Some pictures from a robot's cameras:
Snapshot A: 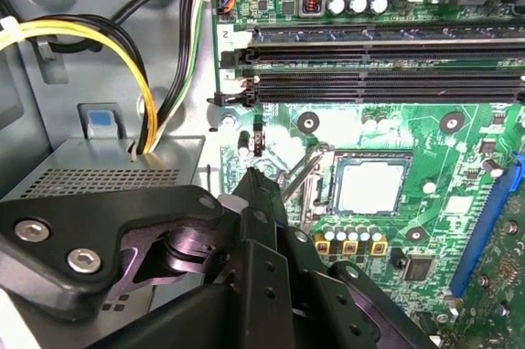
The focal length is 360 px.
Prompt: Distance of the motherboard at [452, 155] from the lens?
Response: 201mm

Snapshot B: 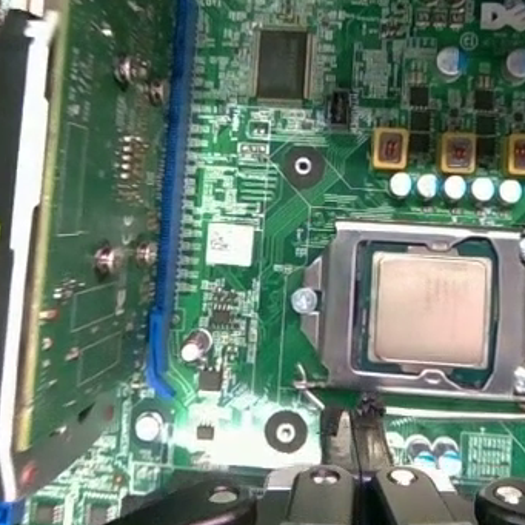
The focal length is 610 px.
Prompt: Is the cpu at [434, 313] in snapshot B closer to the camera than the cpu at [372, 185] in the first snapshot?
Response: yes

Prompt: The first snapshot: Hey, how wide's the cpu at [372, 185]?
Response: 38mm

